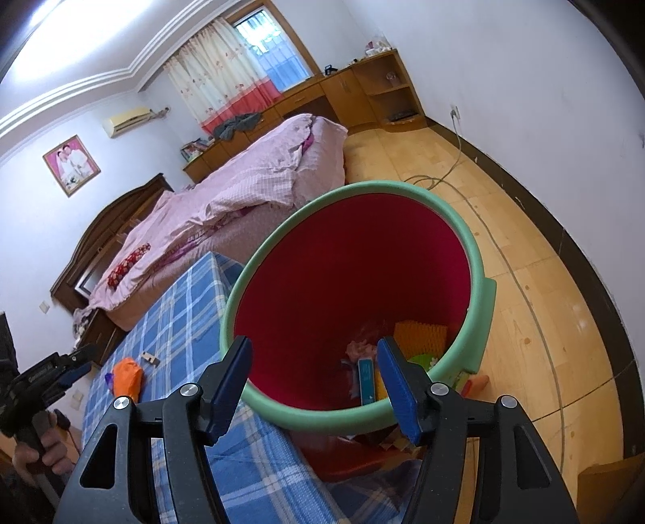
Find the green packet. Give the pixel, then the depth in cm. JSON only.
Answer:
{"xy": [423, 358], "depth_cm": 31.7}

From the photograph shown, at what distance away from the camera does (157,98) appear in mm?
2514

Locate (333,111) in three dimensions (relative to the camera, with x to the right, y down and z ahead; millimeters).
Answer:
(199, -1982, 2535)

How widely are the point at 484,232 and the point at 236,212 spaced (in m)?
0.975

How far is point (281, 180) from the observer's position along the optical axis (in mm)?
793

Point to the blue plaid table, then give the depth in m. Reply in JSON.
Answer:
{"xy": [177, 322], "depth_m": 0.351}

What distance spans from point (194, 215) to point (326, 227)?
0.888m

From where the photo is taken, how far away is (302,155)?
1039 millimetres

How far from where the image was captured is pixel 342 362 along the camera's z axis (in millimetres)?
383

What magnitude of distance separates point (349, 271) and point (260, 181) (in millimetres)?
601

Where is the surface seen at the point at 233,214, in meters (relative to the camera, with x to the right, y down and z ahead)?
(-0.302, -0.224, 0.855)

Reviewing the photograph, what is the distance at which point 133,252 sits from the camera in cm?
138.0

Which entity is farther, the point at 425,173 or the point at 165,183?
the point at 165,183

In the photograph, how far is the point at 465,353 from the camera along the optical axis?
132 mm

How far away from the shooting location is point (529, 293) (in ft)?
1.913

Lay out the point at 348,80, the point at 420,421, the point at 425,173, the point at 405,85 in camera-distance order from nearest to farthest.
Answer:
the point at 420,421 < the point at 425,173 < the point at 405,85 < the point at 348,80

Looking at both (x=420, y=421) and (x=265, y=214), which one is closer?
(x=420, y=421)

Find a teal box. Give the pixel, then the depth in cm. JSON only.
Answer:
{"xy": [366, 379], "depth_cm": 30.9}

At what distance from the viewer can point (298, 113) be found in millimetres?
2591

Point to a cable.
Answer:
(444, 177)

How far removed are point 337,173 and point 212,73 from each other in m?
2.805
